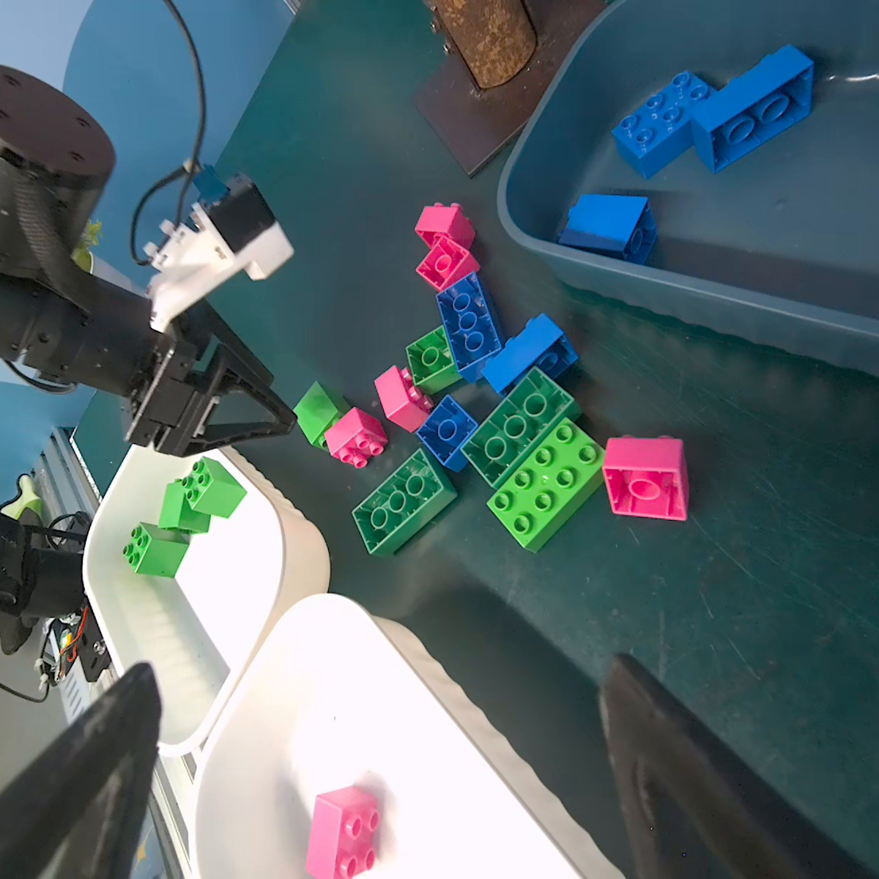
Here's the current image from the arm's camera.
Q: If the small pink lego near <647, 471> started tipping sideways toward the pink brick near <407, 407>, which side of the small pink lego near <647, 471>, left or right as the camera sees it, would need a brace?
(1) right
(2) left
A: 2
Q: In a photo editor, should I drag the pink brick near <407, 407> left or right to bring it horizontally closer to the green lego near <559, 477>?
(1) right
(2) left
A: 1
